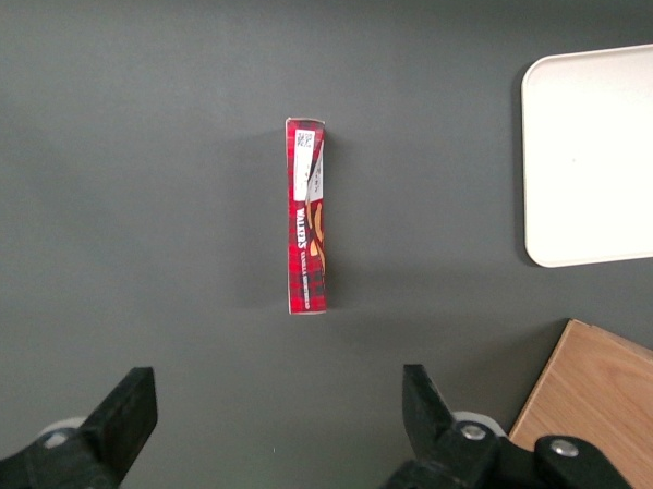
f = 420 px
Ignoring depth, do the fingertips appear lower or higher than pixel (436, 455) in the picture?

In the picture, the fingertips appear higher than pixel (436, 455).

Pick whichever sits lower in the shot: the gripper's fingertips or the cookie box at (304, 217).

In the shot, the gripper's fingertips appear lower than the cookie box at (304, 217).

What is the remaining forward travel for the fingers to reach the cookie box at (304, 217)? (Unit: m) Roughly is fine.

The cookie box at (304, 217): 0.29 meters.

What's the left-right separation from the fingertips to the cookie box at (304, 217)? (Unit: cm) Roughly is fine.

It comes to 1 centimeter right.

